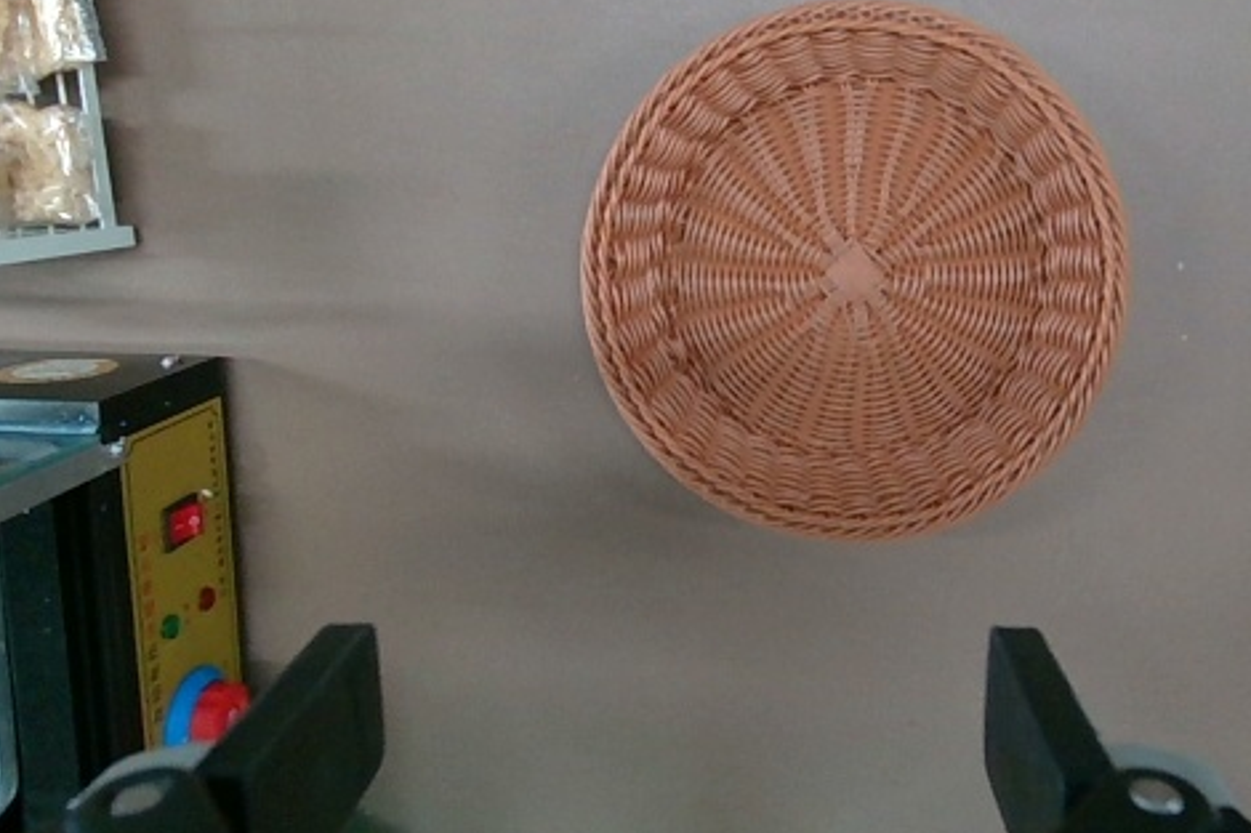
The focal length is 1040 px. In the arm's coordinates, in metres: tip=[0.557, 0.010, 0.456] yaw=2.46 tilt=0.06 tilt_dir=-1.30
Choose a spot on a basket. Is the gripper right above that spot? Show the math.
Basket: at (855, 267)
Where the gripper would land: (778, 300)
Gap right in the picture ~ 0.045 m
Gap up in the picture ~ 0.020 m
Picture right, in the arm's axes = (cos(yaw), sin(yaw)) = (cos(2.46), sin(2.46)) = (-0.777, 0.630)
Picture up, in the arm's axes = (-sin(yaw), cos(yaw)) = (-0.630, -0.777)
Move = gap right * picture right + gap up * picture up = 0.045 * (-0.777, 0.630) + 0.020 * (-0.630, -0.777) = (-0.048, 0.013) m
New position = tip + move = (0.557, 0.010) + (-0.048, 0.013) = (0.509, 0.023) m
Length of the move = sqrt((-0.048)**2 + 0.013**2) = 0.050 m
Lined up (within 0.02 m)? 0.050 >= 0.02, so no
